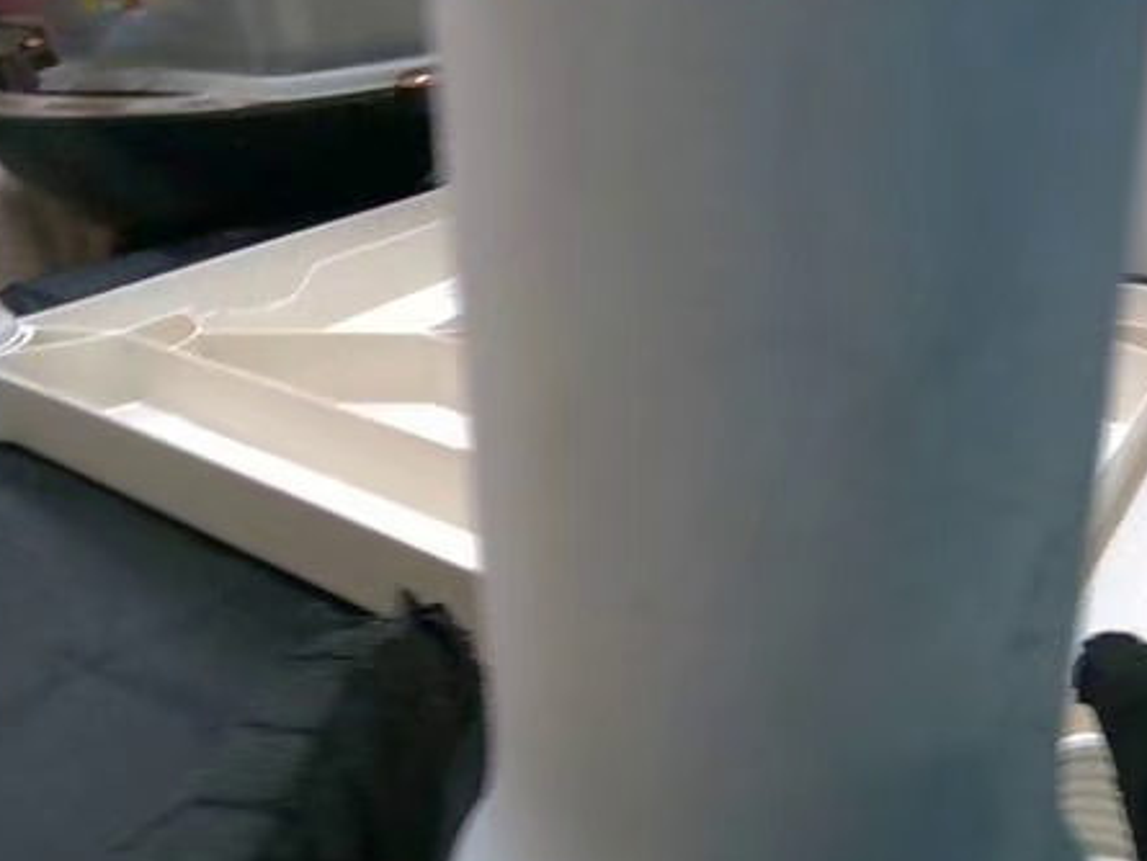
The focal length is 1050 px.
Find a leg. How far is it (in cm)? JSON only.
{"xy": [782, 496], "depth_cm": 5.6}
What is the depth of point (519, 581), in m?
0.066
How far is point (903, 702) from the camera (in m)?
0.061
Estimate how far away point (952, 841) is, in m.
0.065
